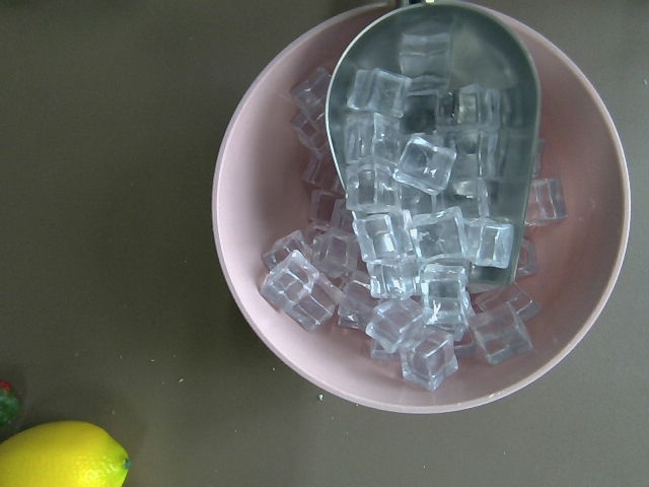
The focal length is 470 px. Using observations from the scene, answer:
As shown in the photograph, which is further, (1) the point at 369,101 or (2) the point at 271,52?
(2) the point at 271,52

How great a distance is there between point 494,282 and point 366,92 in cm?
11.7

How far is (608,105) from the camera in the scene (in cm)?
31.5

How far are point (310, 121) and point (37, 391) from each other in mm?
274

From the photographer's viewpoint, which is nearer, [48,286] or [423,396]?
[423,396]

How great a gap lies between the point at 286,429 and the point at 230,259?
0.15m

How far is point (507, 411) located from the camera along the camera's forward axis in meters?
0.32

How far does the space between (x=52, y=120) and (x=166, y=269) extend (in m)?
0.14

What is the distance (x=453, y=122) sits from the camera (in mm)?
235

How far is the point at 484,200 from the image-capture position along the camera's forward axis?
234 mm

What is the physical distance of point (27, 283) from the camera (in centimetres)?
33.6

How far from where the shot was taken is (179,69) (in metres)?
0.33

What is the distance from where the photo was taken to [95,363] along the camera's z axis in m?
0.33

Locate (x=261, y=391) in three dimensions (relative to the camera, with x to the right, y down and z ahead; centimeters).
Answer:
(-4.5, 10.4, 32.6)

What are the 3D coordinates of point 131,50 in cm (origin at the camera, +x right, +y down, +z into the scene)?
(-13.8, -13.6, 33.3)

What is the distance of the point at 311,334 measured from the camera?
0.878 ft

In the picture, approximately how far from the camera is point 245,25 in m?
0.33

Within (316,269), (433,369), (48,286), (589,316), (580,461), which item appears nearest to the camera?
(589,316)

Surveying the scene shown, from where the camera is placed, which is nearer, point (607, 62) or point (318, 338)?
point (318, 338)

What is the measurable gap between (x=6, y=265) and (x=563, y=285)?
368 mm

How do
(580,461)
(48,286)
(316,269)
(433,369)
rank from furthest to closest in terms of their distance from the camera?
(48,286)
(580,461)
(316,269)
(433,369)

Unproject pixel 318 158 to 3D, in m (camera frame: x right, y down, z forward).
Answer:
(-0.004, -0.051, 0.287)

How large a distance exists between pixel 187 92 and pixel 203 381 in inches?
8.01
